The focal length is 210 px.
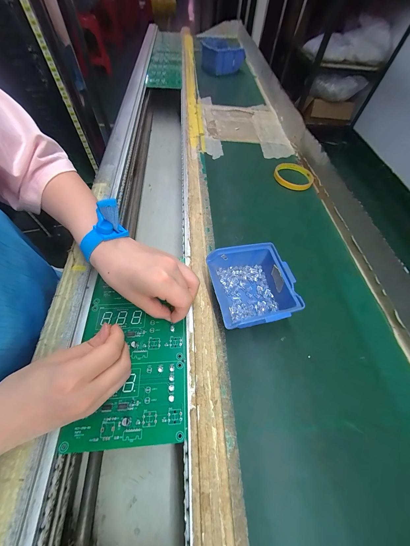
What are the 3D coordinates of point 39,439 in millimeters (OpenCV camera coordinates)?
(-156, 157, 194)

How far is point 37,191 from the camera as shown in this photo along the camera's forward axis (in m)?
0.265

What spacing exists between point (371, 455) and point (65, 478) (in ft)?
1.019

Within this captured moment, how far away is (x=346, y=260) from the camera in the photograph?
0.341m

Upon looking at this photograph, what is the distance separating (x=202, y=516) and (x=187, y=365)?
12.2cm

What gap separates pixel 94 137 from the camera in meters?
0.674

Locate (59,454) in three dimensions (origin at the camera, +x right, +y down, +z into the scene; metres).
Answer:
(-0.141, 0.176, 0.199)

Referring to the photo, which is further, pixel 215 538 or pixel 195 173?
pixel 195 173

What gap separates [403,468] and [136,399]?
274 mm

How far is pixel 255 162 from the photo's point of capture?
0.490 meters

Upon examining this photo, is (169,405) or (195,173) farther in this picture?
(195,173)

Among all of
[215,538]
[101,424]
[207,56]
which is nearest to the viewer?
[215,538]

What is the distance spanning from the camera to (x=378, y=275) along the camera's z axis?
0.301 m

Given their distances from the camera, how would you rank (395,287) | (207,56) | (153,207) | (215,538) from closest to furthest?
(215,538), (395,287), (153,207), (207,56)

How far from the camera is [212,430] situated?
0.207 m

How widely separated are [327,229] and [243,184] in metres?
0.190

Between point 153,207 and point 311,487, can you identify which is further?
point 153,207

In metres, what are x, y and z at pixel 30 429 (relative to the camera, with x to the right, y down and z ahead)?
(-0.150, 0.135, 0.177)

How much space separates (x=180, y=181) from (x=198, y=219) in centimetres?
31.2

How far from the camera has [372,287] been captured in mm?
310

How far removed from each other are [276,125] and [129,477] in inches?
33.92

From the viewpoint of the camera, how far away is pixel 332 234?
0.377 meters

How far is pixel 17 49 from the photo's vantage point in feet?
2.294
